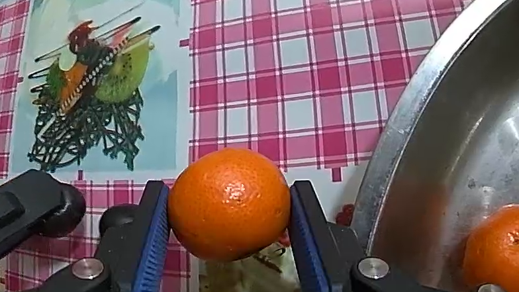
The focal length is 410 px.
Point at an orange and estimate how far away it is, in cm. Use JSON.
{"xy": [230, 212], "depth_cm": 10.5}
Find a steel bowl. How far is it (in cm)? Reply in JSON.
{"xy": [425, 97], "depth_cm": 11.2}
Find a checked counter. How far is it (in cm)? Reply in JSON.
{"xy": [259, 30], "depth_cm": 17.6}
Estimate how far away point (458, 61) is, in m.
0.113
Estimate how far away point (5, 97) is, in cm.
23.4
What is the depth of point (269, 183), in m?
0.112
